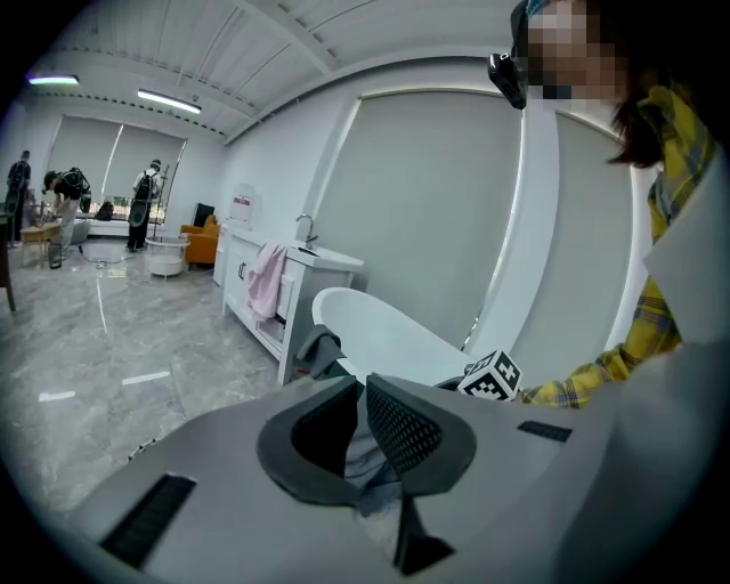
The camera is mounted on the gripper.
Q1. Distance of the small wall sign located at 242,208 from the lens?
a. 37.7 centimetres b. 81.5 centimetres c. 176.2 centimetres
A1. c

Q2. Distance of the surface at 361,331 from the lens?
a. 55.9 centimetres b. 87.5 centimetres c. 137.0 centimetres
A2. b

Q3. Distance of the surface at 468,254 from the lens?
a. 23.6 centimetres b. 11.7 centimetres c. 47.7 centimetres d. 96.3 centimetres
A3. d

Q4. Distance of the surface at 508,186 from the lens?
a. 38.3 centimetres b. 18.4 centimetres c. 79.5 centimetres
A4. c

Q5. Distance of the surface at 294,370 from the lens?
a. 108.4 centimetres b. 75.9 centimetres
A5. a

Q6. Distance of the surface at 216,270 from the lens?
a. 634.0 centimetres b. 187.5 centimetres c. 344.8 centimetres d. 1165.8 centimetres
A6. b

